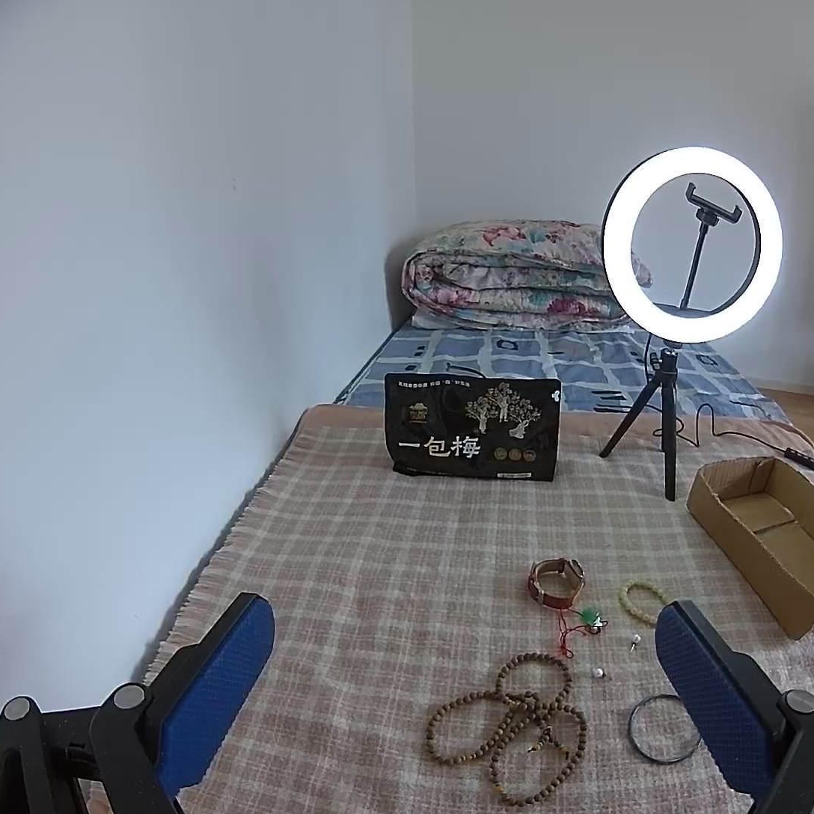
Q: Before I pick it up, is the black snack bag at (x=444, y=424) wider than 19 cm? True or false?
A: false
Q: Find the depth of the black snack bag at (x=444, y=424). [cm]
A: The camera is 62.0 cm from the black snack bag at (x=444, y=424).
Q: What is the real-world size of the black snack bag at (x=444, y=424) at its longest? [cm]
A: It's 23.3 cm long.
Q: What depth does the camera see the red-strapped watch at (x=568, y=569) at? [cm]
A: About 47.3 cm.
